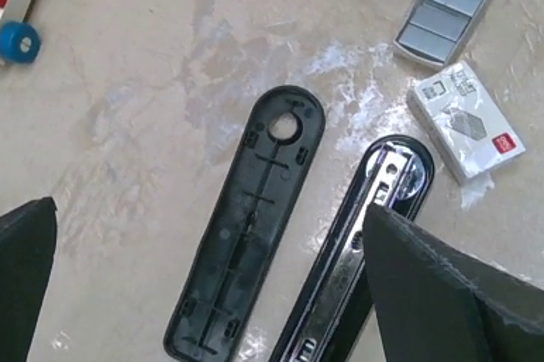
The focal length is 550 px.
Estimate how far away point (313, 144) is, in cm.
29.8
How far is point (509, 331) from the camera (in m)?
0.072
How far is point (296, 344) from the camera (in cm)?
25.5
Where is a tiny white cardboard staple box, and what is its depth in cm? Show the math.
Pixel: (472, 134)
Edges: (435, 75), (494, 168)
Apparent span = sqrt((494 - 435)^2 + (168 - 75)^2) = 110 px
Physical span ≈ 5.3 cm
Distance = focal length * physical span / apparent span = 550 * 5.3 / 110 = 26.5 cm
